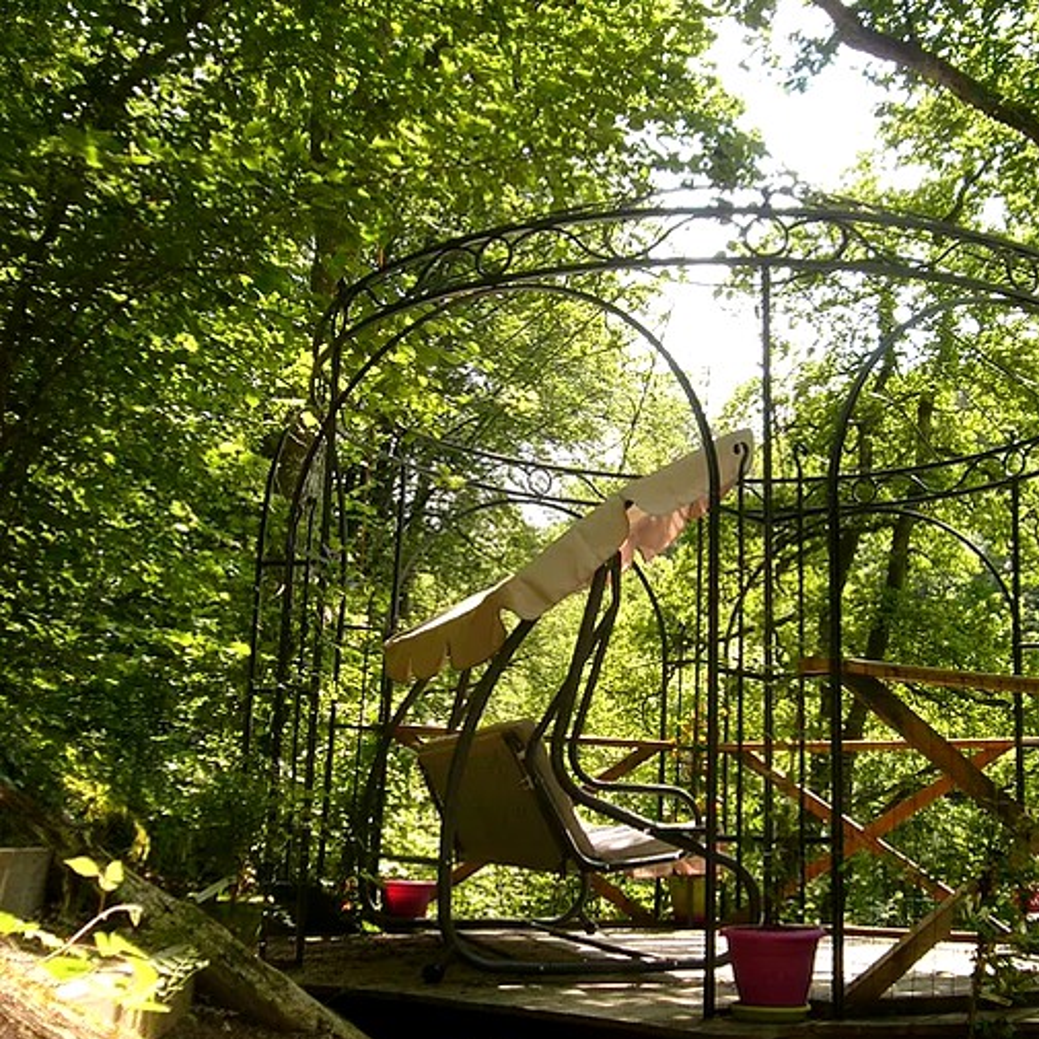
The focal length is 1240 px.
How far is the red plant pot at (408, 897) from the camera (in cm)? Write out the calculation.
Edge pixels: (381, 894), (436, 894)
Real span ≈ 29.8 cm
Apparent span = 436 − 381 = 55 px
Distance = focal length × real span ÷ apparent span = 1240 × 29.8 ÷ 55 = 671.9 cm
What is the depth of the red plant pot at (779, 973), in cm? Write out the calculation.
Edge pixels: (724, 934), (822, 934)
Real span ≈ 29.9 cm
Apparent span = 822 − 724 = 98 px
Distance = focal length × real span ÷ apparent span = 1240 × 29.9 ÷ 98 = 378.3 cm
